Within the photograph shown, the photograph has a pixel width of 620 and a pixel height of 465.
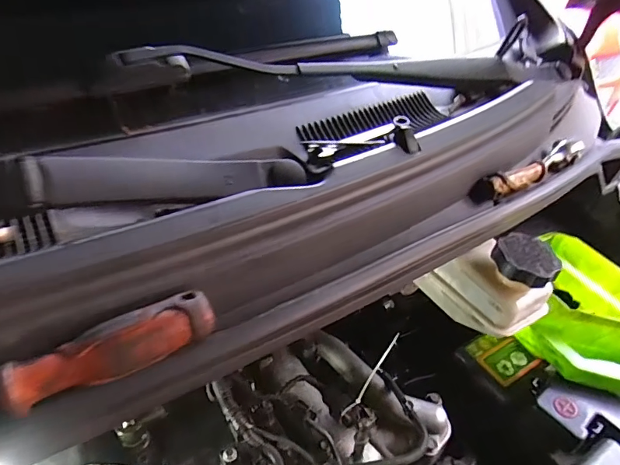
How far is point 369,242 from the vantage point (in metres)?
0.358

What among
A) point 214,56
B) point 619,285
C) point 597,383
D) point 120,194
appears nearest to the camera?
point 120,194

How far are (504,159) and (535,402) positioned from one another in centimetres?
27.1

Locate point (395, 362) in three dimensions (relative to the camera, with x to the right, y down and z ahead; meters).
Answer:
(0.140, 0.213, 0.731)

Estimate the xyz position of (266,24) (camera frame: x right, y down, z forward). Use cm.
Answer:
(-13.2, -62.9, 135.3)

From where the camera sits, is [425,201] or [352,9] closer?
[425,201]

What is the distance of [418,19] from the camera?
1.508 meters

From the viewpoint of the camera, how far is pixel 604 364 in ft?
1.668

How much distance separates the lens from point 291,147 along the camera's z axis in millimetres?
407

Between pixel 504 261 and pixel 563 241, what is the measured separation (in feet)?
0.903

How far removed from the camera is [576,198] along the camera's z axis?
2.581ft

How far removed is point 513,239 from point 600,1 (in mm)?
443

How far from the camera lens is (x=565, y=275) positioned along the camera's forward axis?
658 millimetres

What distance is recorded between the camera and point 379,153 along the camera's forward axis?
0.368 metres

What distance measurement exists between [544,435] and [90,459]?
47.9 centimetres

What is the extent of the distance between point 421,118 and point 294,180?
0.663 ft

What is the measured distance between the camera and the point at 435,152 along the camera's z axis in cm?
39.4

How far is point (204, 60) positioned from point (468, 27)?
3.785 ft

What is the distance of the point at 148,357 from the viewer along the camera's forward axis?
24.4 cm

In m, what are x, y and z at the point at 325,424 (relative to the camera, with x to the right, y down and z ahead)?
(0.019, 0.229, 0.532)

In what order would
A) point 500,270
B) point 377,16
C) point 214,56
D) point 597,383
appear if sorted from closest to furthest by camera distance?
1. point 214,56
2. point 500,270
3. point 597,383
4. point 377,16

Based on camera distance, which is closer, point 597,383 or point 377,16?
point 597,383
